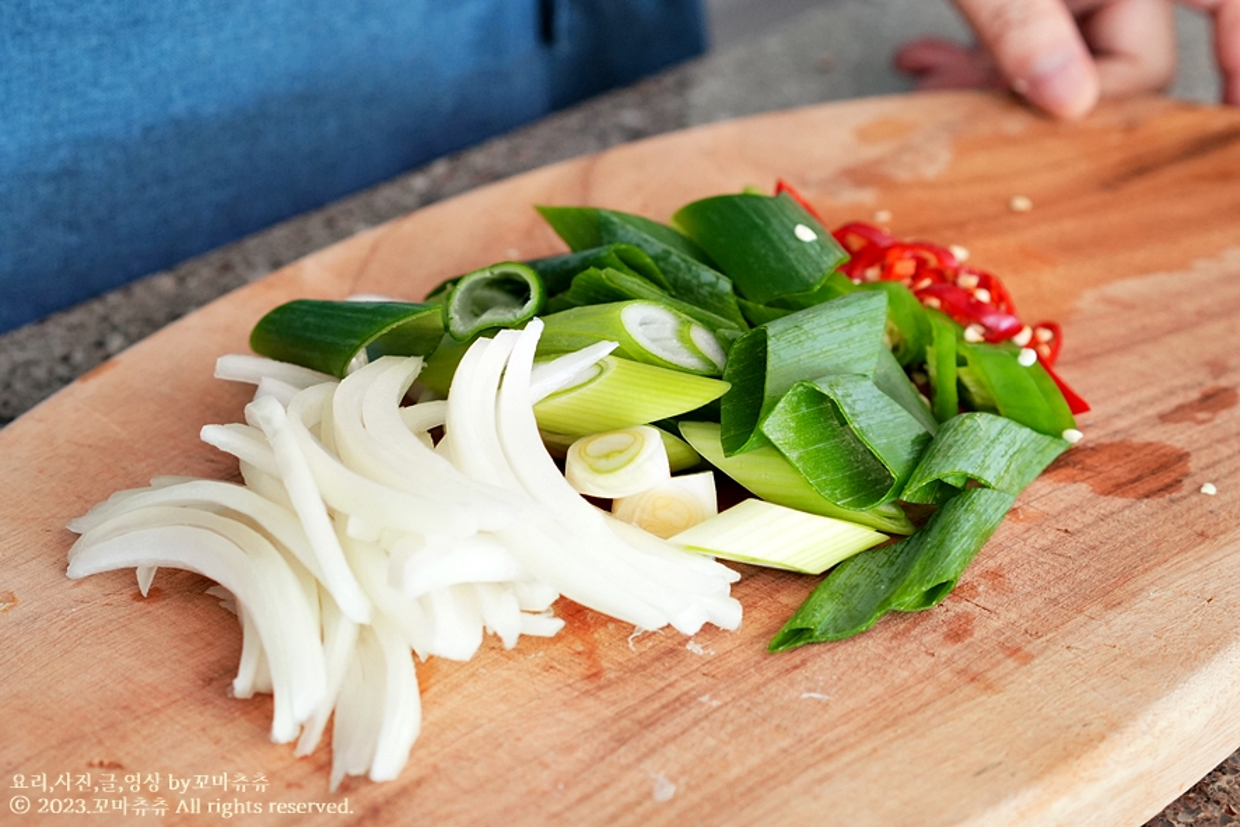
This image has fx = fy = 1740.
From the lens, the chopped green onion seen at (897, 573) is about 0.357 metres away.
In the real scene, the chopped green onion seen at (897, 573) and pixel (1032, 392) are separated by 0.061 metres, point to point.
Looking at pixel (1032, 392) and pixel (107, 157), the camera sits closer to pixel (1032, 392).
